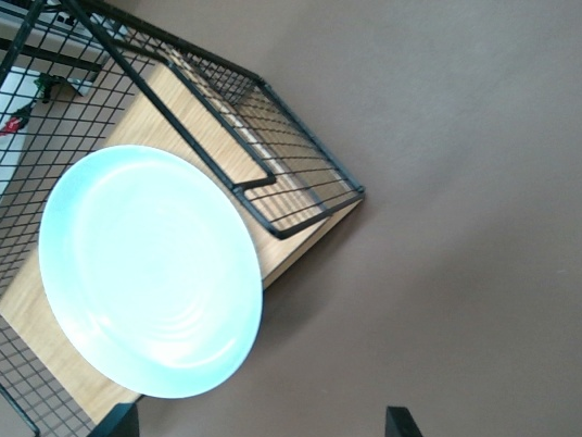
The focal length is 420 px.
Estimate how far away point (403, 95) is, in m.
0.385
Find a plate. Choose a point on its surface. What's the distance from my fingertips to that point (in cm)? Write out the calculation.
Where the fingertips would meet: pixel (266, 415), depth ~ 16.4 cm
Plate: pixel (150, 266), depth ~ 31.5 cm
Forward = object depth - fingertip depth = 31.5 - 16.4 = 15.1 cm
Right of the fingertips ~ -9.7 cm
Down from the fingertips ~ -5.7 cm
Distance = sqrt(forward**2 + right**2 + down**2) = sqrt(15.1**2 + (-9.7)**2 + (-5.7)**2) = 18.8 cm
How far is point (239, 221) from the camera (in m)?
0.265
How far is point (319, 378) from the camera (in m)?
0.483
